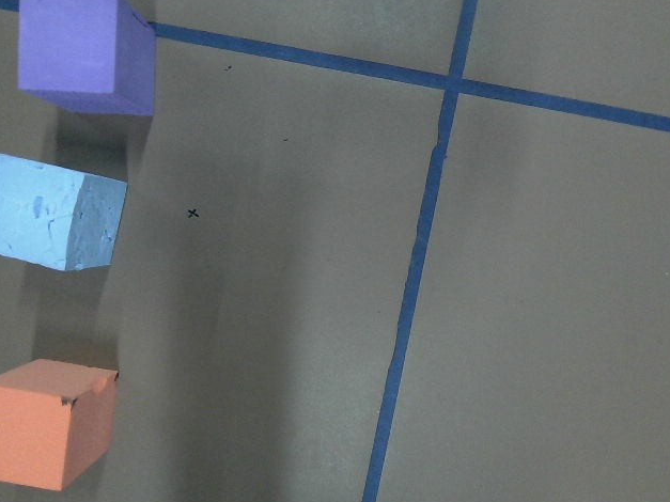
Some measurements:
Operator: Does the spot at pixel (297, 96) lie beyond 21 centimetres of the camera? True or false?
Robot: True.
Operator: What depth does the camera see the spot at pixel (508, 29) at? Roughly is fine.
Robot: 35 centimetres, roughly.
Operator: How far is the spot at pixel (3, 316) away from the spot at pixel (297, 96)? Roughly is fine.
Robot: About 27 centimetres.
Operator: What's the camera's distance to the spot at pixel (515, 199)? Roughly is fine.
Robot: About 35 centimetres.
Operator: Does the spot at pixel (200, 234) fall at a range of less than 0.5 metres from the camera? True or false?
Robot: True.
